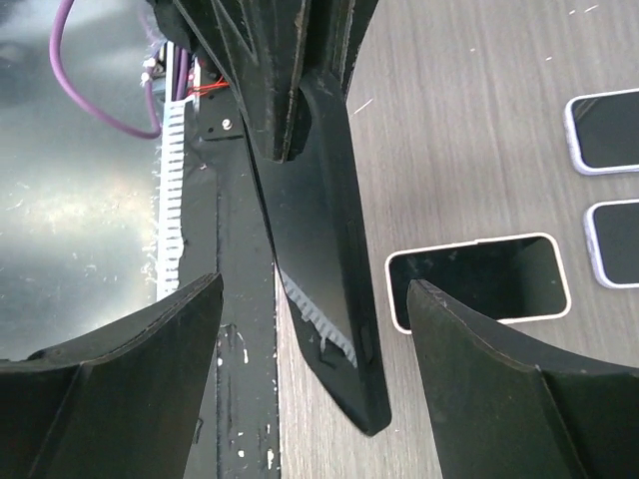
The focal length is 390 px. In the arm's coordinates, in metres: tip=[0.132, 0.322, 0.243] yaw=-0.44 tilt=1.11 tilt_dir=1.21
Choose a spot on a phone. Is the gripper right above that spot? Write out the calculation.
Phone: at (602, 120)
Going straight down, the gripper lands at: (314, 286)
Error right in the picture ≈ 0.227 m
Error up in the picture ≈ 0.169 m
Picture right, in the arm's axes = (cos(yaw), sin(yaw)) = (cos(-0.44), sin(-0.44)) = (0.905, -0.426)
Picture up, in the arm's axes = (-sin(yaw), cos(yaw)) = (0.426, 0.905)
Move = error right × picture right + error up × picture up = 0.227 × (0.905, -0.426) + 0.169 × (0.426, 0.905) = (0.277, 0.056) m
New position = tip + move = (0.132, 0.322) + (0.277, 0.056) = (0.409, 0.378) m
Distance to move = √(0.277² + 0.056²) = 0.283 m
Lined up (within 0.02 m)? 0.283 ≥ 0.02, so no
